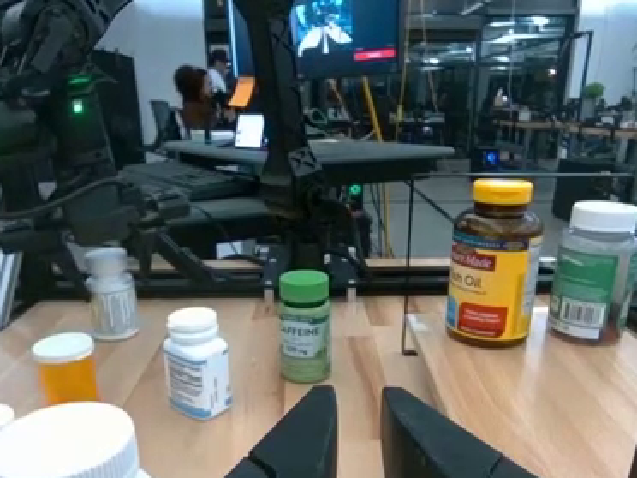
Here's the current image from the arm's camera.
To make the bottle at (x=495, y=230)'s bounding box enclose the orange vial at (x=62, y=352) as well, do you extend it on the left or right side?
left

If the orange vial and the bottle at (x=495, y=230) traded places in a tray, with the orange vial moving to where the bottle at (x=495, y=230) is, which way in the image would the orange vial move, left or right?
right

